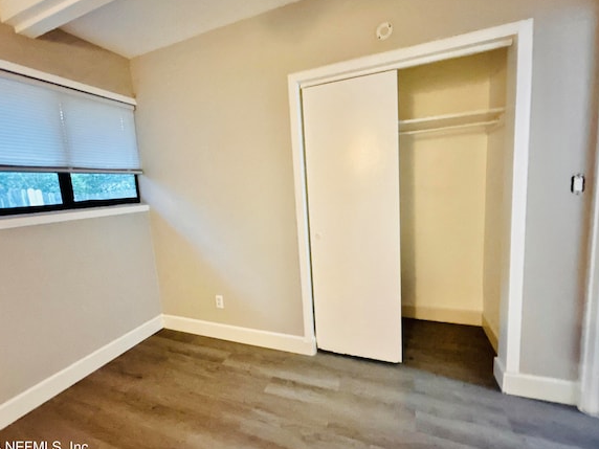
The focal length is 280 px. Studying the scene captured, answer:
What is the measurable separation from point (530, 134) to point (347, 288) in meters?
1.41

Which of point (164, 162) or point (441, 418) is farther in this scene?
point (164, 162)

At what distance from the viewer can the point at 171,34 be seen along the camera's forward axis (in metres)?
2.10

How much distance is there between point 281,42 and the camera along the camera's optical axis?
1.90 m

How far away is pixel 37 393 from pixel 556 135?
3.44 m

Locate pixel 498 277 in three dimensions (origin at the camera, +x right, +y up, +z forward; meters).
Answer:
(1.44, -0.38, 2.04)

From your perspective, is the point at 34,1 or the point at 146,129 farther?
the point at 146,129

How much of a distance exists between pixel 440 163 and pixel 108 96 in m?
2.87

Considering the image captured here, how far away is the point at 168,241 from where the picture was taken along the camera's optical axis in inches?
101

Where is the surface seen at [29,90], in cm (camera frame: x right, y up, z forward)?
(-180, 89, 178)

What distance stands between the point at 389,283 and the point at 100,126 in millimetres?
2583

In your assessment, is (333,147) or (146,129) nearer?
(333,147)

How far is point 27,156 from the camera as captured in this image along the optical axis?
5.79 feet

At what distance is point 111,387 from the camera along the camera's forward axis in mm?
1939

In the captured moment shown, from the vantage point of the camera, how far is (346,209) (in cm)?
196

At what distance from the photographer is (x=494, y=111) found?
5.99ft

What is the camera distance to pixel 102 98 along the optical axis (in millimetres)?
2195

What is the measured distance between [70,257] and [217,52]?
1894mm

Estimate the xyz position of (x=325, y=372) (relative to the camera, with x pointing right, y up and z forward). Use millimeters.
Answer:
(180, -1055, 2006)

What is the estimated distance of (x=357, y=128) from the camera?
1.85 metres

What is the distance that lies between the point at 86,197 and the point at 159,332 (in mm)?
1407
